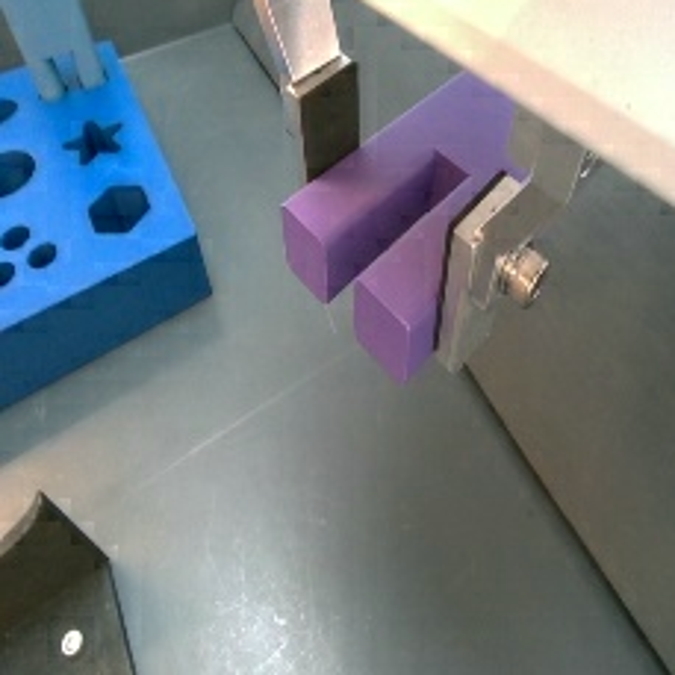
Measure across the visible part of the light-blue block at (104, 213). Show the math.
Physical span ≈ 23.9 cm
Opposite edges: (104, 45), (104, 352)
Span in the image = 352 − 45 = 307 px
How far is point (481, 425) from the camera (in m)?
0.321
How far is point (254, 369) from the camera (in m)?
0.335
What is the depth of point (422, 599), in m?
0.269
